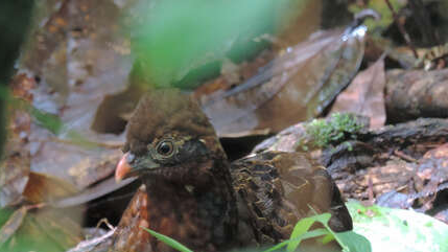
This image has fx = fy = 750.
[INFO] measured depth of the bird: 58 cm.
